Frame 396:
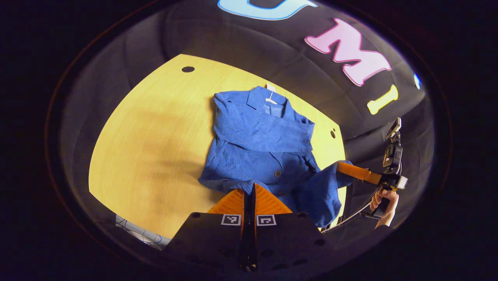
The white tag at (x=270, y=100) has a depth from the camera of 0.50 metres.
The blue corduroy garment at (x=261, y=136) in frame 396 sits 0.38 metres from the camera.
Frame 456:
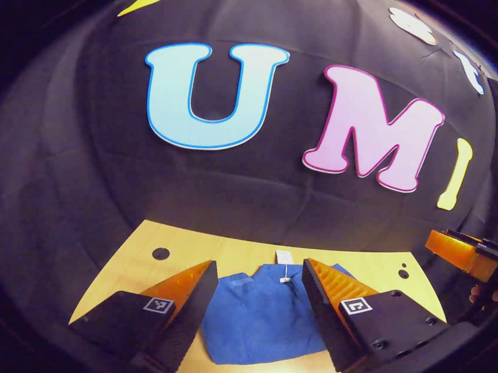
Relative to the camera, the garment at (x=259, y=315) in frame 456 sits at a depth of 0.34 metres.
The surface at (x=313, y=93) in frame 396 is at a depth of 0.54 metres.
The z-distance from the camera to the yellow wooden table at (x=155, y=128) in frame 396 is 0.28 metres.
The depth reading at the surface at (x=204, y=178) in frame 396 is 0.28 metres.
